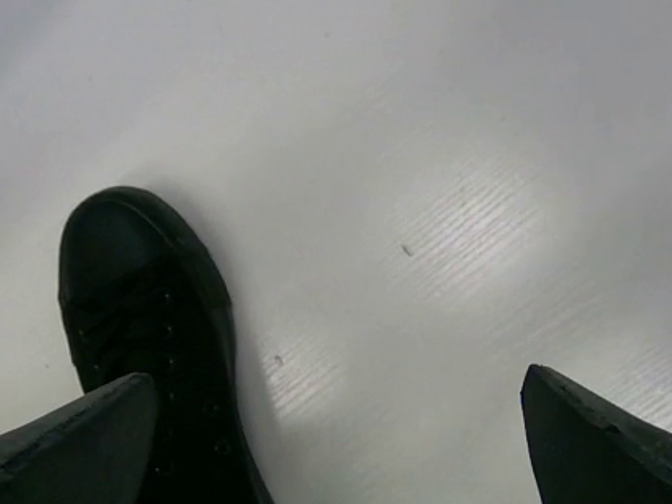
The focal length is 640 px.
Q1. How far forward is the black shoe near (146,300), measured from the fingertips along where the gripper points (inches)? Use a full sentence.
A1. Moving straight along its axis, the tool tip reaches the level of the black shoe near (146,300) after 4.9 inches.

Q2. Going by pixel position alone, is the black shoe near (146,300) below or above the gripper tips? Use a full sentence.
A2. In the image, the black shoe near (146,300) is above the gripper tips.

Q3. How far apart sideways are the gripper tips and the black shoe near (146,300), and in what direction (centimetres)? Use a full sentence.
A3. Measured sideways from the fingers, the position of the black shoe near (146,300) is 10.0 centimetres left.

